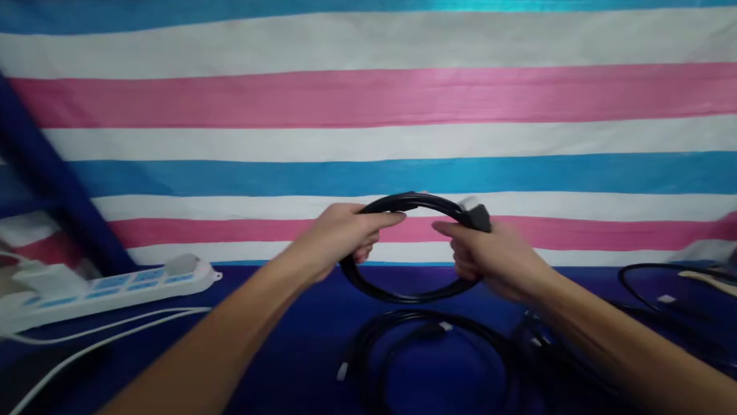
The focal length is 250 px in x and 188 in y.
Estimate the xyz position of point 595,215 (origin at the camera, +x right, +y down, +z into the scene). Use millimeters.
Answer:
(359, 18, 388)

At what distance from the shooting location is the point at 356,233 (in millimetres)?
193

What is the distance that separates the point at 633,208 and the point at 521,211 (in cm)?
16.0

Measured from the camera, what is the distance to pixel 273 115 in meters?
0.324

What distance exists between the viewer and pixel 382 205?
22.7 cm

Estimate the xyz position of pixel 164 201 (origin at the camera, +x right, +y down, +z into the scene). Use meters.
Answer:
(-0.328, -0.012, 0.429)

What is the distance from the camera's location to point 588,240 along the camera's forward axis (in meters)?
0.400

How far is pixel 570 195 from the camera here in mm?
391

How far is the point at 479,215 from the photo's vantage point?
209 mm

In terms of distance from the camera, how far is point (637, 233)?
0.390 m

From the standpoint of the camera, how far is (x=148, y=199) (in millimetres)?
430

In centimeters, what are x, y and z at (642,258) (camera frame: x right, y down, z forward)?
(50.0, 12.2, 43.6)

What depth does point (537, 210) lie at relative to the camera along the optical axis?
0.404 metres
